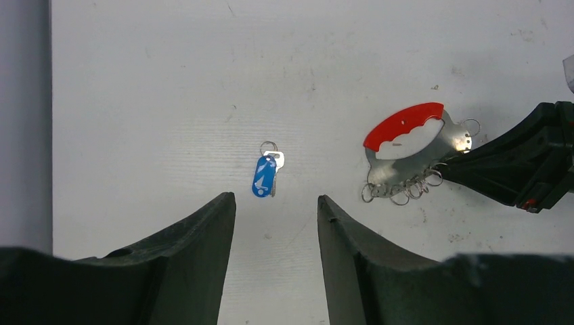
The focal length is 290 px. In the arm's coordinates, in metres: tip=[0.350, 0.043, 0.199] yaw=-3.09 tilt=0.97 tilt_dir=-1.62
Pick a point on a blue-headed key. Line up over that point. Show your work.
Blue-headed key: pixel (265, 175)
Going straight down, the gripper lands at: (258, 192)
Error right in the image ≈ 0.007 m
Error up in the image ≈ 0.021 m
Image right, in the arm's axes = (cos(yaw), sin(yaw)) = (cos(-3.09), sin(-3.09)) = (-0.999, -0.052)
Image up, in the arm's axes = (-sin(yaw), cos(yaw)) = (0.052, -0.999)
Move = error right × image right + error up × image up = 0.007 × (-0.999, -0.052) + 0.021 × (0.052, -0.999) = (-0.006, -0.021) m
Goal = tip + move = (0.350, 0.043) + (-0.006, -0.021) = (0.344, 0.022) m
Length of the move = √((-0.006)² + (-0.021)²) = 0.022 m
Lined up before the move (within 0.02 m)? 0.022 ≥ 0.02, so no
